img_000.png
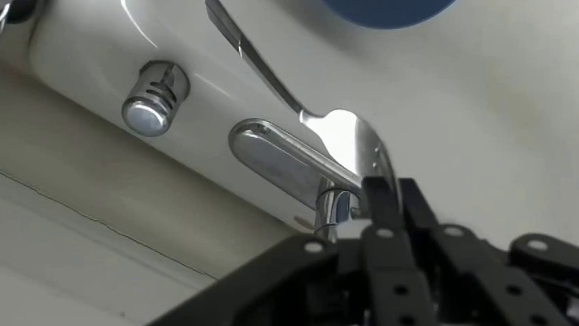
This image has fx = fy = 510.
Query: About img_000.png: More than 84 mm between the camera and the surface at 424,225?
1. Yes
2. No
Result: 1.
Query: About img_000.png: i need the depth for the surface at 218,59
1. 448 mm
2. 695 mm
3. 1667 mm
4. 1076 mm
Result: 1.
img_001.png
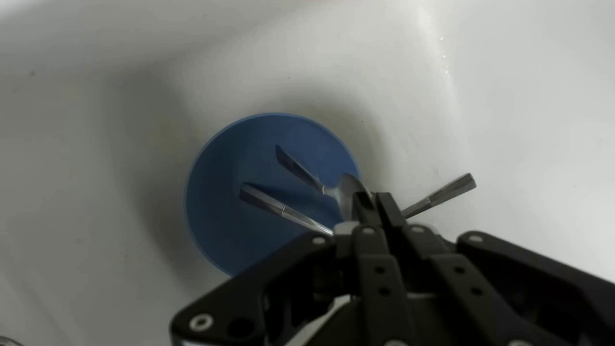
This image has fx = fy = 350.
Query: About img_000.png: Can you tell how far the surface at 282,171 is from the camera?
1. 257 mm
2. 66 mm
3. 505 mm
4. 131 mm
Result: 3.
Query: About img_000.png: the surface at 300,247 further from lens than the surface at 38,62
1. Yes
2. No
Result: 2.
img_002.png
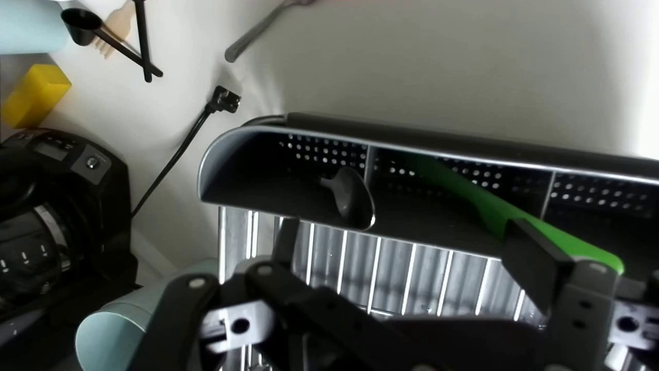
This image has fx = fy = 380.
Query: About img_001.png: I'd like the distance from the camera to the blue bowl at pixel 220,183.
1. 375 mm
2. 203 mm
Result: 1.
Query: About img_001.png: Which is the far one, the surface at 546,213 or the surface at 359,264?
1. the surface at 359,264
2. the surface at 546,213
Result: 2.
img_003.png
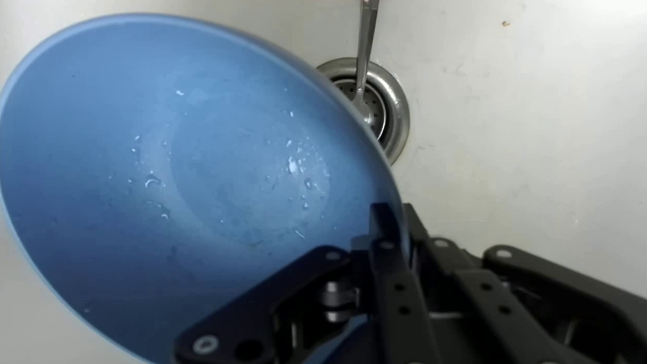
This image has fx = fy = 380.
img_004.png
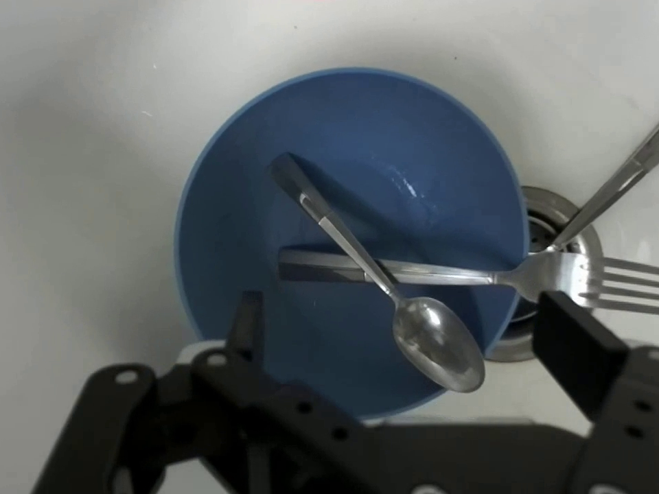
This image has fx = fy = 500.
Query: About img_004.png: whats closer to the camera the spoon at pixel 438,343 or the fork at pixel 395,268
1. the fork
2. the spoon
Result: 2.
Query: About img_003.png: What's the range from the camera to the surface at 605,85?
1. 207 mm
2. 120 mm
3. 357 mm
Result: 3.
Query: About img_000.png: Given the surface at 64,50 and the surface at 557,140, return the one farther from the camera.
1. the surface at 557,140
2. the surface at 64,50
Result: 1.
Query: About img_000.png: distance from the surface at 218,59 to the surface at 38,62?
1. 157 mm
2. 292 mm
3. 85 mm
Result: 1.
